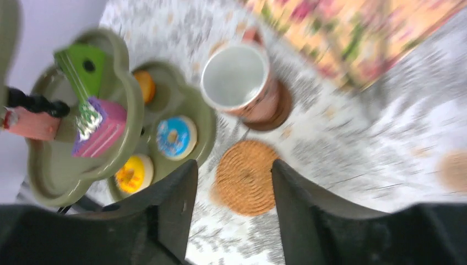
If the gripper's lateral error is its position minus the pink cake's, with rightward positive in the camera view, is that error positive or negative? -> positive
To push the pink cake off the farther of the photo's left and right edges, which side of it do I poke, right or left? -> left
